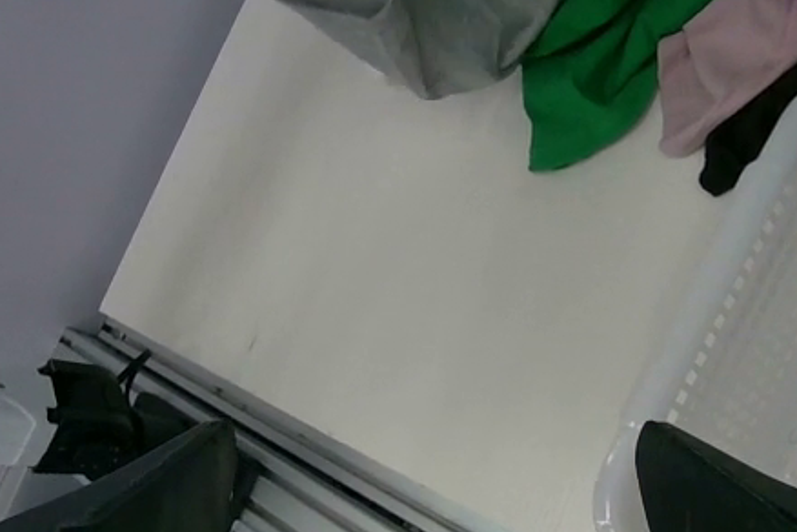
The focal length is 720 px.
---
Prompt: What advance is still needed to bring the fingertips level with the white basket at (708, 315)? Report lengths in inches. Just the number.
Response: 5.7

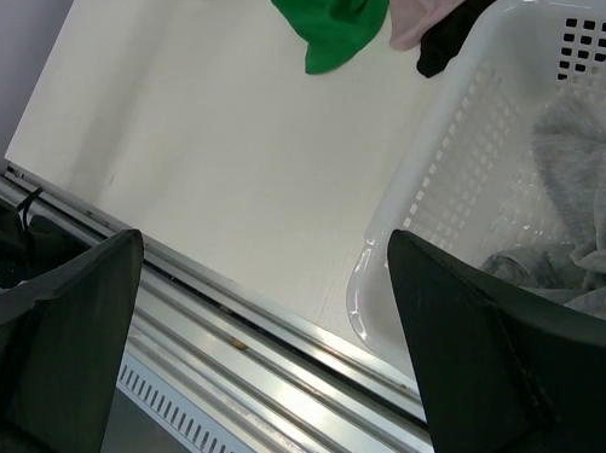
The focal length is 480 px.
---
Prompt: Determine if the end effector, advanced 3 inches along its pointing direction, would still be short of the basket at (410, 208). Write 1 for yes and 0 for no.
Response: 1

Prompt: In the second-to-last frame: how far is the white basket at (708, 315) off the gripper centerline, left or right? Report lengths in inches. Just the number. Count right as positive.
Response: 5.1

